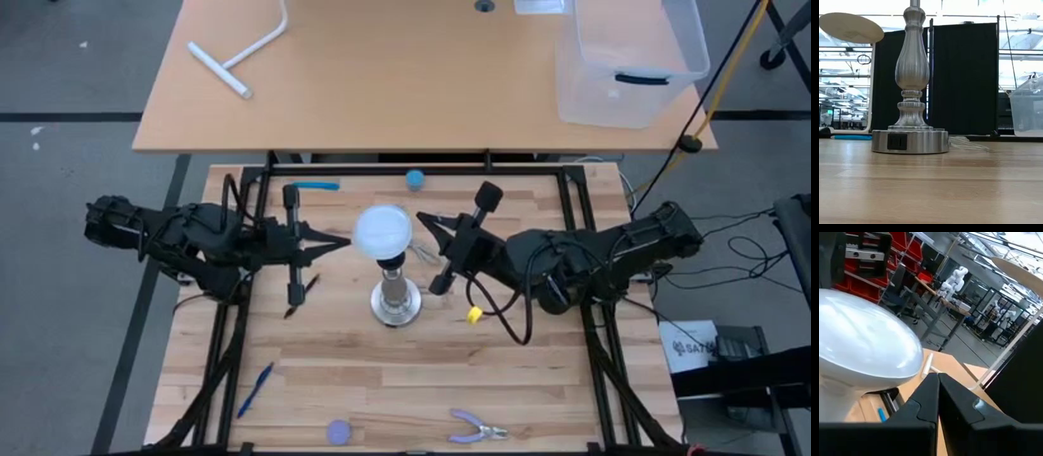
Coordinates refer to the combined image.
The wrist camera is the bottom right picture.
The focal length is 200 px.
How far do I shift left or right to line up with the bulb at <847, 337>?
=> That's 1.8 in left.
